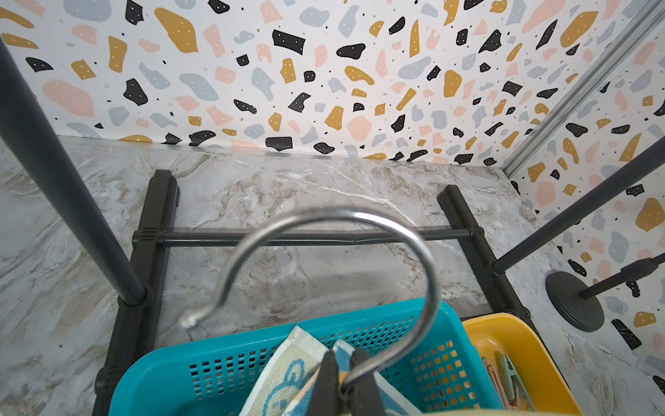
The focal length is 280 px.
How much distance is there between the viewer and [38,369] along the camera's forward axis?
11.73 inches

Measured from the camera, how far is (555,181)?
665mm

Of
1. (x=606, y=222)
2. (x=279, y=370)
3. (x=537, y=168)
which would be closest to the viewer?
(x=279, y=370)

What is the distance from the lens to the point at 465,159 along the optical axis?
73.6 cm

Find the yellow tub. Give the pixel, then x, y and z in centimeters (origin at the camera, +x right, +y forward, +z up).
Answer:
(521,332), at (28.2, 40.9, -17.4)

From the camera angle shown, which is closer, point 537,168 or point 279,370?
point 279,370

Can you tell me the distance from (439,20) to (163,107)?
473mm

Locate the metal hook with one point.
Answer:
[336,214]

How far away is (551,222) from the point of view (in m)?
0.403

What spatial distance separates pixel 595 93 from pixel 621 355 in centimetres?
49.9

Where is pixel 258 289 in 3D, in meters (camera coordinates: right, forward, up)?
(-0.106, 0.407, -0.110)

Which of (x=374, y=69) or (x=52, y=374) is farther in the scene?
(x=374, y=69)

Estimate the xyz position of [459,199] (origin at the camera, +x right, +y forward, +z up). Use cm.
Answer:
(26.3, 57.0, 1.6)

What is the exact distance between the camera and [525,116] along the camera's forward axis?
2.177ft

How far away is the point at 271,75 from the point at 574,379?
68.1 cm

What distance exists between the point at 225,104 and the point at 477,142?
0.588m

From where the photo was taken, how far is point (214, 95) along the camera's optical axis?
0.475m

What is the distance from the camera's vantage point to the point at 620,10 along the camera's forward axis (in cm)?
50.2

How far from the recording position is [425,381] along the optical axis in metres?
0.356
